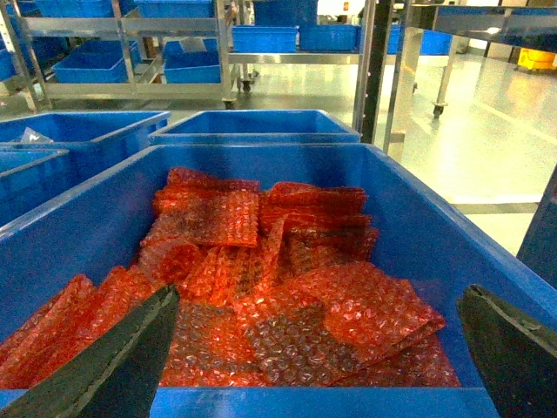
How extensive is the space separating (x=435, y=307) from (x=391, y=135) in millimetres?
631

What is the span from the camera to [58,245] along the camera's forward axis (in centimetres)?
29.6

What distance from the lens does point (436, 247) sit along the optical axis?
279 millimetres

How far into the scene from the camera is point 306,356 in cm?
23.9

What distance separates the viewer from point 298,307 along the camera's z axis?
28.4cm

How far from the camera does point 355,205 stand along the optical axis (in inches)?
18.92

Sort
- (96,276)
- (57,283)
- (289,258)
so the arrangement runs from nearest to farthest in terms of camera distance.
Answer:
(57,283)
(96,276)
(289,258)

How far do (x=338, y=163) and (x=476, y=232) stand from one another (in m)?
0.328

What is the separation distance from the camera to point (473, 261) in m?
0.231

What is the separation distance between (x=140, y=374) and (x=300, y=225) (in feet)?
1.229

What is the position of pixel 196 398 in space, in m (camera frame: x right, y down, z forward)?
(-0.034, 0.071, 0.134)

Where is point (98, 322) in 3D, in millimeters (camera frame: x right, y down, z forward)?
(-133, 76, 248)

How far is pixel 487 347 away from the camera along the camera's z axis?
0.288 feet

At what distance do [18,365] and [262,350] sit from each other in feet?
0.507

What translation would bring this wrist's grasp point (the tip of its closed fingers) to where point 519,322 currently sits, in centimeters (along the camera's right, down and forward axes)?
(4.7, 0.3, -1.8)

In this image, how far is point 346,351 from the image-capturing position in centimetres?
24.3

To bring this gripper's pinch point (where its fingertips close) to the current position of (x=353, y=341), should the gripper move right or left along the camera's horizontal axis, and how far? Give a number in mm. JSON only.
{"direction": "right", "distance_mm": 41}

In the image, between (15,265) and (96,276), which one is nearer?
(15,265)

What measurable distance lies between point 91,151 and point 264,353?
0.485 m

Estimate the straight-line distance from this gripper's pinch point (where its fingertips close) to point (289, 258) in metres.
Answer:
0.310

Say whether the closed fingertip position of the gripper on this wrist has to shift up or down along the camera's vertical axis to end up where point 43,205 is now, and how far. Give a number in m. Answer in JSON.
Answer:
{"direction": "up", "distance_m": 0.032}

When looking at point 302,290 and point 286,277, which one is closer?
point 302,290

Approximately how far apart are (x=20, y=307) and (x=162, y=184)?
11.89 inches

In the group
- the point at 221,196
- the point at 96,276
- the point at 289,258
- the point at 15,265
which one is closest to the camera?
the point at 15,265

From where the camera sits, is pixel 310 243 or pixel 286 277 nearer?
pixel 286 277

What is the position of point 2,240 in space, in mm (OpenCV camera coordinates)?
(-196, 17, 240)

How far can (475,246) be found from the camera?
22.9cm
